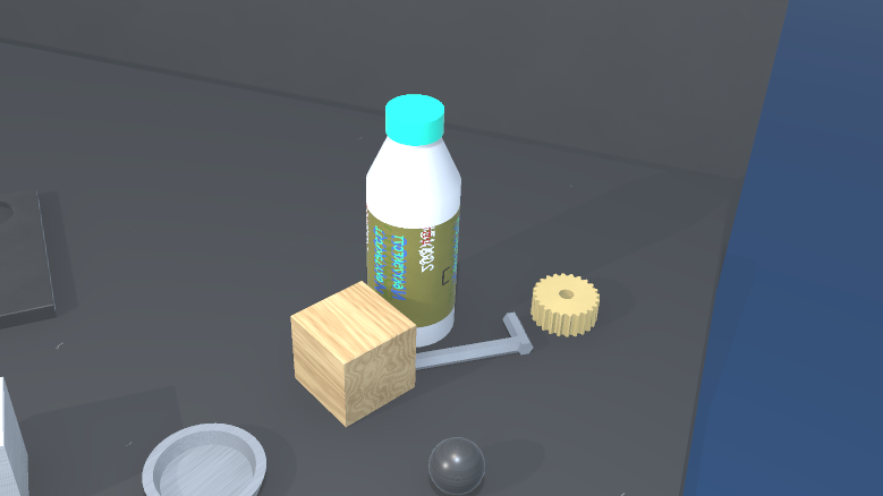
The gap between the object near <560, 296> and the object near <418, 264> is 4.6 cm.
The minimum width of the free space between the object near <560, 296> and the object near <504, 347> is 1.0 cm.
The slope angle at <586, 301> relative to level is 1°.
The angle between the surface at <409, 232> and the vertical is 1°.
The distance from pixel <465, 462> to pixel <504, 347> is 10.5 cm.
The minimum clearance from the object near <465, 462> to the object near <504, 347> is 6.7 cm.
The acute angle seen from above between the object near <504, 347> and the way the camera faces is 73°.
